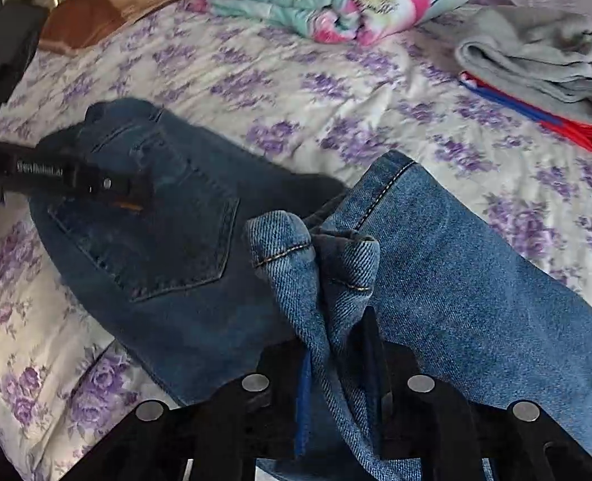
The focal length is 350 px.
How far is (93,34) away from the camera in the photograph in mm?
479

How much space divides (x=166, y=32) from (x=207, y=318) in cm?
50.7

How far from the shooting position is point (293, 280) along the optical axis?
0.10 meters

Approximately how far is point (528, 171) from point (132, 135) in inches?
13.72

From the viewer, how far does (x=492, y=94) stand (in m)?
0.35

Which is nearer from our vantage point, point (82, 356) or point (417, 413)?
point (417, 413)

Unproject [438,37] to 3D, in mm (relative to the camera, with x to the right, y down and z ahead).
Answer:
(224, -333, 461)

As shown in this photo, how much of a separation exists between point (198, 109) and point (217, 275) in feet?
0.67

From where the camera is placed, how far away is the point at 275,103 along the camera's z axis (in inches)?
12.41

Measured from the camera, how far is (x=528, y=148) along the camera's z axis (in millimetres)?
290

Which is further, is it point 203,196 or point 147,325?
point 203,196

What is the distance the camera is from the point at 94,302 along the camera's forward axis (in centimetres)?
17.4

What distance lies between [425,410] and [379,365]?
18 mm

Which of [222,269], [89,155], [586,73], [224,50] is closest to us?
[222,269]

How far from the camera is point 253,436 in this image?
0.217ft

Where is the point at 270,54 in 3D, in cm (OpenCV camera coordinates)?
(-3.8, -23.3, 39.3)

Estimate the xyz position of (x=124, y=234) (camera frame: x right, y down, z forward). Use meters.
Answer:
(-0.108, -0.003, 0.198)

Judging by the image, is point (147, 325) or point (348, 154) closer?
point (147, 325)

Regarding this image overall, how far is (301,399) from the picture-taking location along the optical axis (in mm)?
74

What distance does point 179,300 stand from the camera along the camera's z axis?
0.19m

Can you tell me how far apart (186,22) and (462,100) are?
18.53 inches

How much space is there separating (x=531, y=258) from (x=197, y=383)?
0.24 metres

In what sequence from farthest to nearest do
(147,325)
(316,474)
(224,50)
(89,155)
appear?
(224,50) > (89,155) > (147,325) > (316,474)
